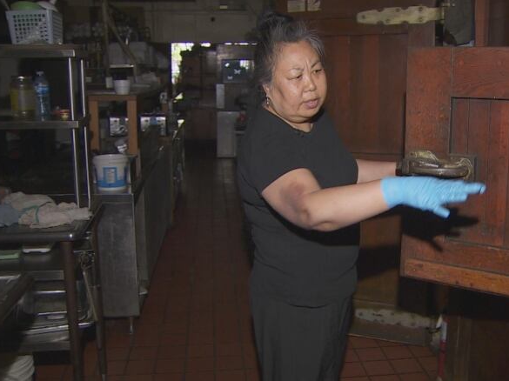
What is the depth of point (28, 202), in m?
2.844
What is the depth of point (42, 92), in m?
2.936
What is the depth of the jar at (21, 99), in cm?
290.2
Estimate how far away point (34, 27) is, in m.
2.832
